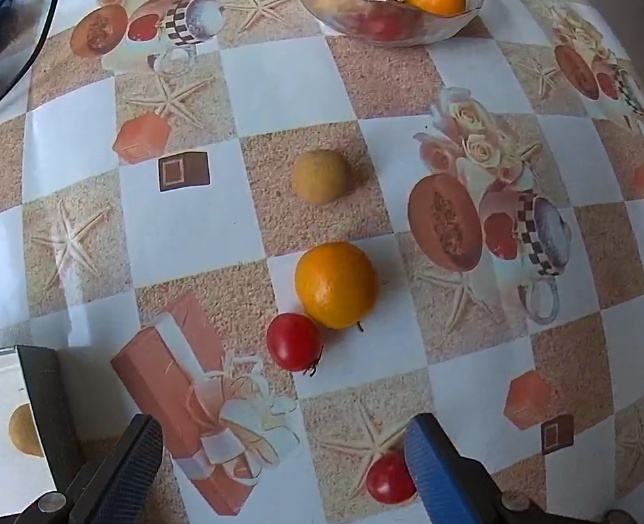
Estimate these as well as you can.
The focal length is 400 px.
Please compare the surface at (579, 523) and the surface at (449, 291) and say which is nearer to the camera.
The surface at (579, 523)
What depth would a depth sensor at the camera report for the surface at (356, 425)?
17 centimetres
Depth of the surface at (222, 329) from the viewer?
17 centimetres
